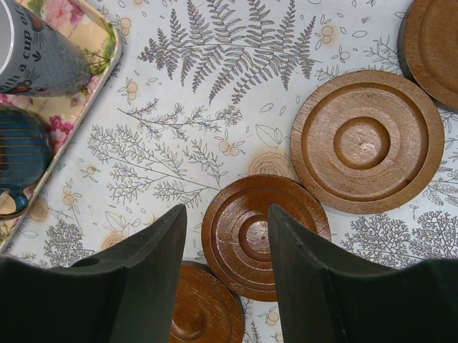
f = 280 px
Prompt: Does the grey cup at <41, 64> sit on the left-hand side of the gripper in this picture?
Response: Yes.

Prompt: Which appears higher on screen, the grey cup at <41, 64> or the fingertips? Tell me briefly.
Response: The grey cup at <41, 64> is higher in the picture.

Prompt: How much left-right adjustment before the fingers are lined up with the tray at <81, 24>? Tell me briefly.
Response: Estimate: 14.1 centimetres to the left.

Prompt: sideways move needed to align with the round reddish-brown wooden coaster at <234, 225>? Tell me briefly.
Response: For the round reddish-brown wooden coaster at <234, 225>: 0.6 centimetres to the right.

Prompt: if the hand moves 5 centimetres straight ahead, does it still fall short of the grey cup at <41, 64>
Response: Yes.

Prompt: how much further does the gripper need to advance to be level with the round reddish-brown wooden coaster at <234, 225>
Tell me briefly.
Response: 4.2 centimetres in the pointing direction.

